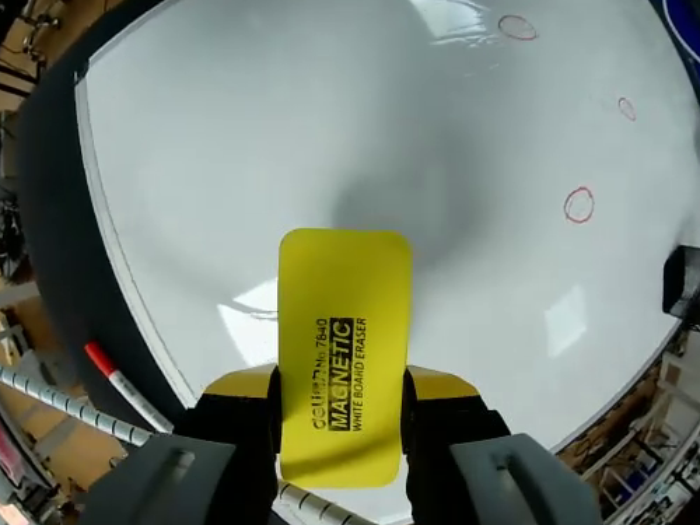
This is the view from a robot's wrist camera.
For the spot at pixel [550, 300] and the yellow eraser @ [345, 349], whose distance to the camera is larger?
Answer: spot at pixel [550, 300]
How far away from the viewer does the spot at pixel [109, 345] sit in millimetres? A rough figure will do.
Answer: 193
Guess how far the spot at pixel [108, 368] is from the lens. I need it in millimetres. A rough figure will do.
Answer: 190
